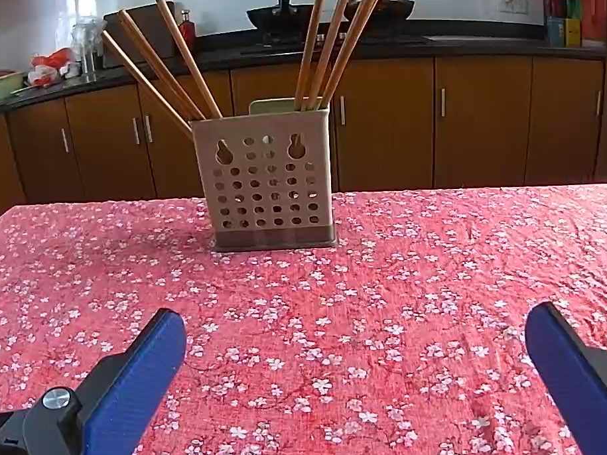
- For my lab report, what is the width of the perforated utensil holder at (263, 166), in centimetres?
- Best guess: 12.9 cm.
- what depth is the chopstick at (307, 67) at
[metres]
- That's 0.347 m.
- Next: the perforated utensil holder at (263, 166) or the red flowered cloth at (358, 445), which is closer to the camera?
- The red flowered cloth is in front.
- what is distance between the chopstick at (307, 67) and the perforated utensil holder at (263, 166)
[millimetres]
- About 105 mm, straight-line.
